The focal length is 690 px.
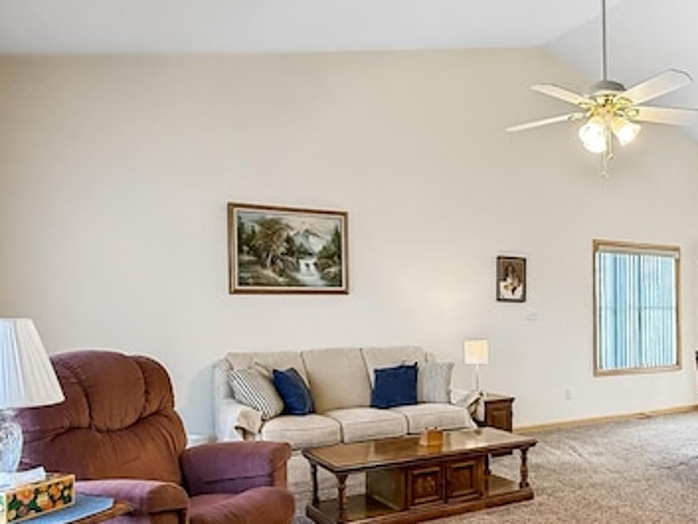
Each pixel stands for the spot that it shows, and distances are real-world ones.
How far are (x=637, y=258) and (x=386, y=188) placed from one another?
3316mm

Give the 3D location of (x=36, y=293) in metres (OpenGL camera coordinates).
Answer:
(-2.16, -0.24, -5.19)

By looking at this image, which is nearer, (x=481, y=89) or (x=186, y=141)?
(x=186, y=141)

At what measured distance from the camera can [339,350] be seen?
233 inches

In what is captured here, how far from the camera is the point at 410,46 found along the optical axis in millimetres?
6339

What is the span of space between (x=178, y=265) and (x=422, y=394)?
2.21m

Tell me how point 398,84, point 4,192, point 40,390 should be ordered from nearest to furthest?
1. point 40,390
2. point 4,192
3. point 398,84

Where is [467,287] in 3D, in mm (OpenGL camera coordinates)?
(1168, -253, -6635)

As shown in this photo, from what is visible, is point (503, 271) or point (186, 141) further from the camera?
point (503, 271)

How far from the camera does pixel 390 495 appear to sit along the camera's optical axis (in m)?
4.04

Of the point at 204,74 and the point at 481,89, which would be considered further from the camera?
the point at 481,89

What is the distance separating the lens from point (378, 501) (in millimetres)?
4101

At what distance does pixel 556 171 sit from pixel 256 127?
320cm

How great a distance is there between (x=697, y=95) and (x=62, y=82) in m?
6.01

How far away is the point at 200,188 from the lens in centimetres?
566

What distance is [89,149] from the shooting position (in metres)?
5.39

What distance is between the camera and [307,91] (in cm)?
607

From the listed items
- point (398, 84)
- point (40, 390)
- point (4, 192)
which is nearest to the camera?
point (40, 390)

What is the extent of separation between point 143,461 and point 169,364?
2.38 meters

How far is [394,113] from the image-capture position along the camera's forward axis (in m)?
6.41

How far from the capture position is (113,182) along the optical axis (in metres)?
5.42

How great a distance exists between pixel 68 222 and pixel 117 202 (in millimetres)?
363

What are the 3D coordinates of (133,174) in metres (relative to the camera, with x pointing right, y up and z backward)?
(-1.57, 0.63, -5.48)
